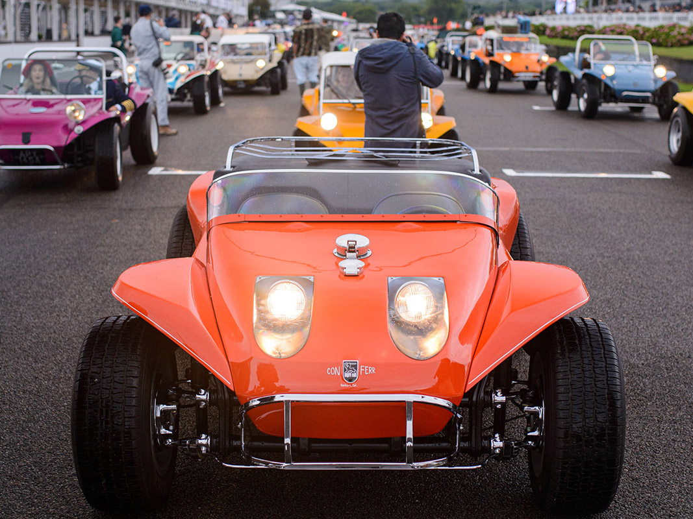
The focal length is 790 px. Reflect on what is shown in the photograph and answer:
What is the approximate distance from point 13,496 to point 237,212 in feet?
4.80

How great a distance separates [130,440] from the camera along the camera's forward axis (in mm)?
2759

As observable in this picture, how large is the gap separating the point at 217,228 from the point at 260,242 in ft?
0.82

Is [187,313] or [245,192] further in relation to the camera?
[245,192]

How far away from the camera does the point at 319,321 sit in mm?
2888

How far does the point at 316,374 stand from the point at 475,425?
616 mm

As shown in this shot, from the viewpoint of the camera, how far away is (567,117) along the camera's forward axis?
1616 centimetres

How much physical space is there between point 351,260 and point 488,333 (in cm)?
61

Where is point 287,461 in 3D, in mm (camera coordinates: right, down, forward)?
(-200, 686, 2683)

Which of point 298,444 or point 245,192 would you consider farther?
point 245,192

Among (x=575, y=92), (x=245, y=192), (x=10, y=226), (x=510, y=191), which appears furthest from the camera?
(x=575, y=92)

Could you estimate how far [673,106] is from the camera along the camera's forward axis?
15196mm

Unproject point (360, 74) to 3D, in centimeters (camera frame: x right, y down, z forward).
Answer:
(11, -145, 622)

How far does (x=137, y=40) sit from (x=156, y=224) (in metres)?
5.16

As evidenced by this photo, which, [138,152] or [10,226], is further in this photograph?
[138,152]

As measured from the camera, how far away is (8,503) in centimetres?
301

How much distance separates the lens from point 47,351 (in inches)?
175

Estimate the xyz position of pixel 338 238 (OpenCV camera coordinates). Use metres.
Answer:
(-0.03, -0.09, 3.21)

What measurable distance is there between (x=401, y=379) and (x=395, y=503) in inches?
24.2

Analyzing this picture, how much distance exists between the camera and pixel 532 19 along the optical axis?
3116 inches

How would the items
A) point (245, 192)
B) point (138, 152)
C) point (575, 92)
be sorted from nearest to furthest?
point (245, 192) < point (138, 152) < point (575, 92)

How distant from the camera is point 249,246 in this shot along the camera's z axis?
10.8 feet

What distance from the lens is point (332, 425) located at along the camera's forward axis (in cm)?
273
